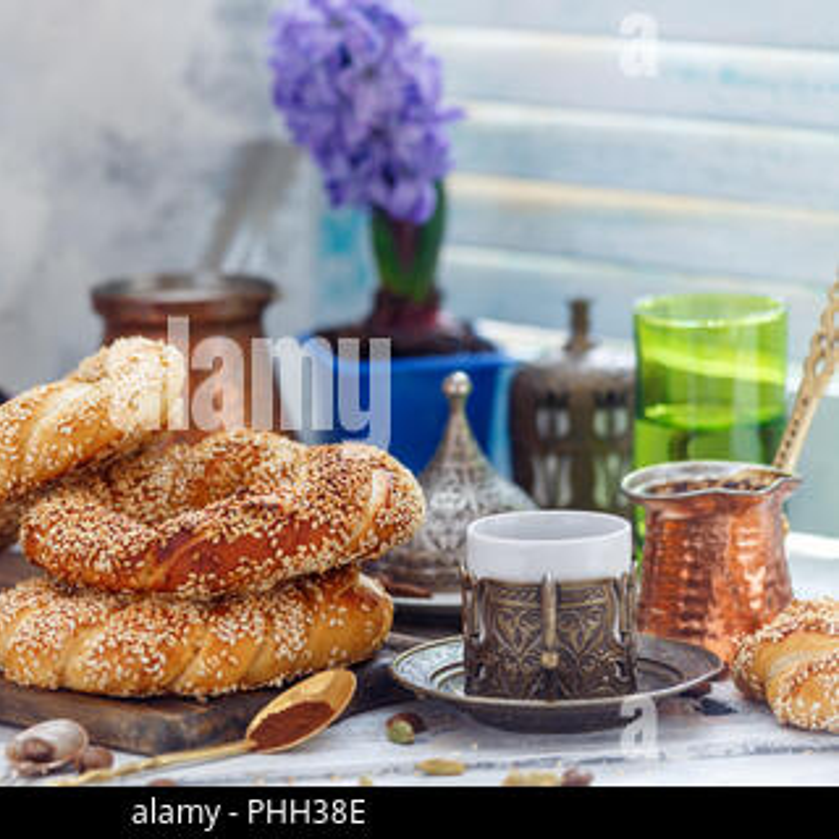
To grasp the copper coffee pot seen at 711,549, the gripper must open about 70 mm.
Of the brass spoon and the flower pot seen at 418,399, the camera is closer to the brass spoon.
Setting the brass container seen at 452,502 against the decorative metal saucer seen at 559,714, the bigger one is the decorative metal saucer.
The span of the flower pot seen at 418,399 along its longest direction is 88 mm.
